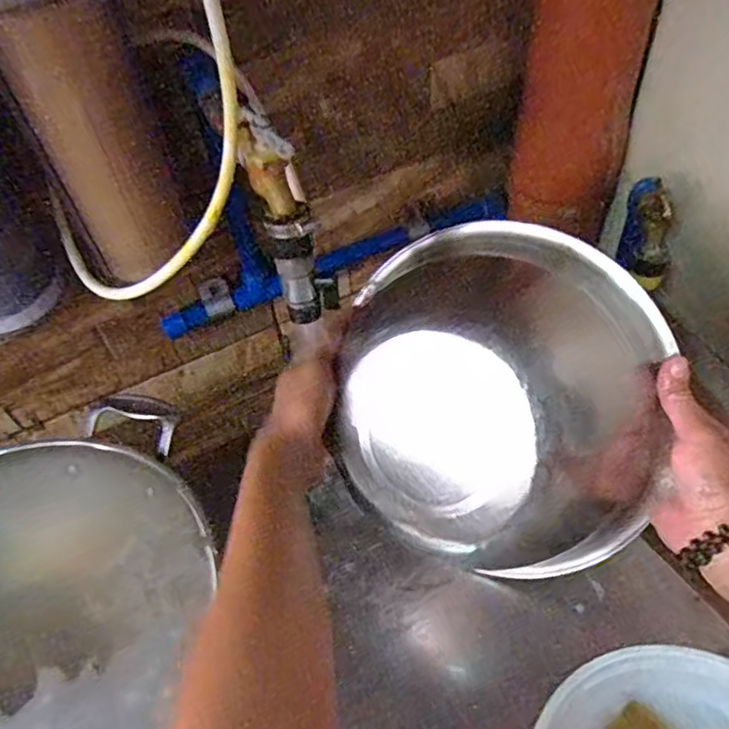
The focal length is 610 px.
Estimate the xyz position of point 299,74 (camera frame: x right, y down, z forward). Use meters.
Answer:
(-0.058, -0.258, 0.548)

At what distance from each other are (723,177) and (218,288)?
491mm

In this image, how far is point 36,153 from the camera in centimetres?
41.3

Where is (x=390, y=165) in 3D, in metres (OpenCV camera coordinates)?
(0.028, -0.209, 0.646)

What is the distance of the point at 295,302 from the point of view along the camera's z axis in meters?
0.41

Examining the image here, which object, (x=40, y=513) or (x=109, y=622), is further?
(x=40, y=513)

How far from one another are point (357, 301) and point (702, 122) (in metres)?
0.35

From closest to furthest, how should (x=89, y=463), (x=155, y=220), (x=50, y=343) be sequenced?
1. (x=155, y=220)
2. (x=89, y=463)
3. (x=50, y=343)

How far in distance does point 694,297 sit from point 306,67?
0.44 metres

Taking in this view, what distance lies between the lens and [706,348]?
0.63 metres

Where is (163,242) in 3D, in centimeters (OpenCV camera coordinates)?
(-15.9, -9.7, 48.6)

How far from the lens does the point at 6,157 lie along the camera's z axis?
40.9 cm

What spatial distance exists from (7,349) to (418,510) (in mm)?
424

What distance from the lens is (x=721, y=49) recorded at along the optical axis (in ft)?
1.64

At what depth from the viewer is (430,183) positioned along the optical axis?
672mm

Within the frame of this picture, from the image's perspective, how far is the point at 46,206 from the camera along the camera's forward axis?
44.5cm

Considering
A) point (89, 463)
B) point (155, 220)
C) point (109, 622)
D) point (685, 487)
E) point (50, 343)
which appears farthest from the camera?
point (50, 343)

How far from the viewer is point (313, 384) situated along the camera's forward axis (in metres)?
0.41

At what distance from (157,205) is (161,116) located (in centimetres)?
6.6

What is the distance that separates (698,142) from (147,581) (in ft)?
1.94

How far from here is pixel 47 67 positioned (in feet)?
1.22

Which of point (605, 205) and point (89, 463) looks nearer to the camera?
point (89, 463)

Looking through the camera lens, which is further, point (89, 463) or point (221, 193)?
point (89, 463)
